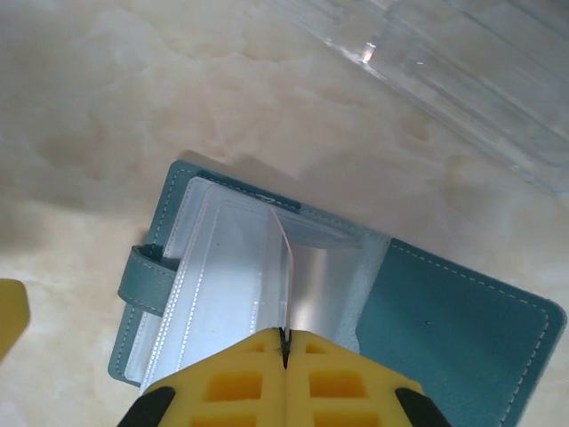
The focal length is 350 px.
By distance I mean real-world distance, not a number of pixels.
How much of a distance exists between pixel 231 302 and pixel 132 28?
4.94 inches

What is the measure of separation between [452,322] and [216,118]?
0.13m

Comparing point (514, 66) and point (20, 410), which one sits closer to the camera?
point (514, 66)

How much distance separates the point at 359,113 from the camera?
0.15 metres

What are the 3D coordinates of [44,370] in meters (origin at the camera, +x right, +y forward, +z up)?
(-0.113, 0.163, -0.072)

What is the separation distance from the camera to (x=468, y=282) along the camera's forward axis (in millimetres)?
133

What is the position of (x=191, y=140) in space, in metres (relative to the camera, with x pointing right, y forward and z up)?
(-0.041, 0.153, 0.033)

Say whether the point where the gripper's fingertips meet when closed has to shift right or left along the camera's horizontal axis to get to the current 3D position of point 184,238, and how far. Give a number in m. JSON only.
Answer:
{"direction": "left", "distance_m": 0.042}

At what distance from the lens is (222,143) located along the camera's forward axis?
15.3cm

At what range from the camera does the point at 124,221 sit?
0.16 meters

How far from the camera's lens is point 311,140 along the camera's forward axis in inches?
5.93

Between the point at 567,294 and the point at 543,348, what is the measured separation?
35mm

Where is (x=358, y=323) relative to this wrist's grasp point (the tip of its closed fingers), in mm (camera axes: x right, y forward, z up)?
(28, 42, -6)

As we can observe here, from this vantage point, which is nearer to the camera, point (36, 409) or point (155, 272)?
point (155, 272)

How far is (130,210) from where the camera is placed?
15.7 centimetres

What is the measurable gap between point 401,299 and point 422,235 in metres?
0.03

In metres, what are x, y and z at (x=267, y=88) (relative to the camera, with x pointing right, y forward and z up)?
(-0.008, 0.150, 0.055)

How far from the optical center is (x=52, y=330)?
162 mm

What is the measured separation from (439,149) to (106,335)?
0.17 meters

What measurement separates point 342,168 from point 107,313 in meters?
0.12

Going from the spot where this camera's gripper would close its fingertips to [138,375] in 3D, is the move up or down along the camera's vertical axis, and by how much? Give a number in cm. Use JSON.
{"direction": "down", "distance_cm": 3.6}

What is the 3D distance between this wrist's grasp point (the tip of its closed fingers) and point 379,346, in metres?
0.05

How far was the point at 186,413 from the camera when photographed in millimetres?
57

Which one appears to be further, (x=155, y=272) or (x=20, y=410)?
(x=20, y=410)

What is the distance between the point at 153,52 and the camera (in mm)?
152
